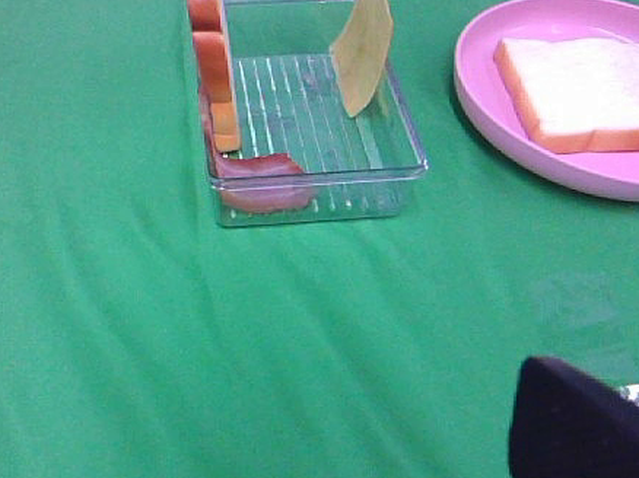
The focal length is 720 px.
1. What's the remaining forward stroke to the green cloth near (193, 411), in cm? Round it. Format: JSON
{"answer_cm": 22}
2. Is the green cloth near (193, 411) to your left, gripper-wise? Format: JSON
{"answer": true}
